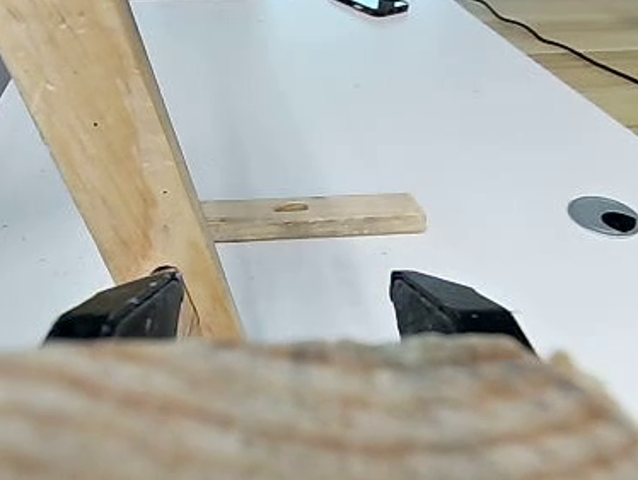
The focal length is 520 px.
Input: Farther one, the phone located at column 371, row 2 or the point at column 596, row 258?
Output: phone located at column 371, row 2
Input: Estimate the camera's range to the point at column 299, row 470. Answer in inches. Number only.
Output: 2.3
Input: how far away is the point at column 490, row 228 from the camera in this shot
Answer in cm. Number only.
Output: 46.1
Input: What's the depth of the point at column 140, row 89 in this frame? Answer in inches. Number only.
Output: 7.2
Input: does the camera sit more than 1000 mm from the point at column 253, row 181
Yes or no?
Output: no
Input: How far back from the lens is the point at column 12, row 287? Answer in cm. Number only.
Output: 37.1
